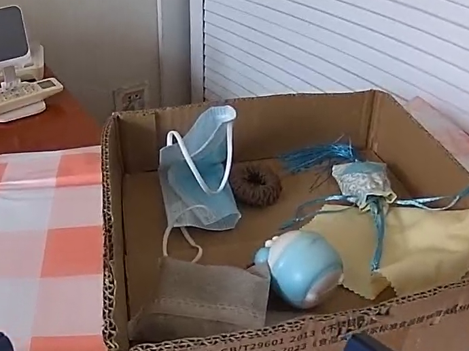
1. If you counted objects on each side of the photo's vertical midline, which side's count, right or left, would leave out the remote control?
right
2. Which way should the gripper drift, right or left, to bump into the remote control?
left
